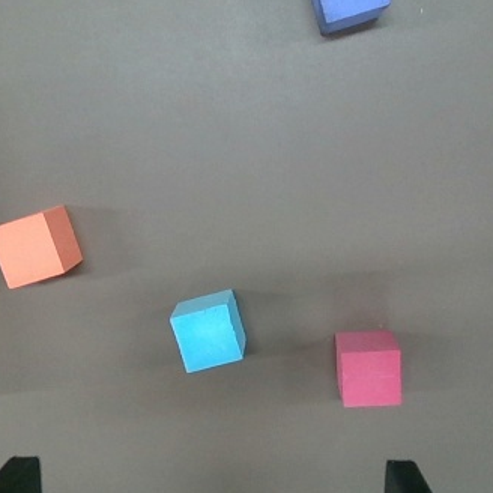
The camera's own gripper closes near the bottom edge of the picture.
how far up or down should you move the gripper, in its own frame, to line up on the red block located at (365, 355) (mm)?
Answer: 74 mm down
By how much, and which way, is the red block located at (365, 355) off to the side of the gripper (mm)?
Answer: 121 mm right
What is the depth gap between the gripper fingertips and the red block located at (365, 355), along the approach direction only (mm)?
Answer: about 405 mm
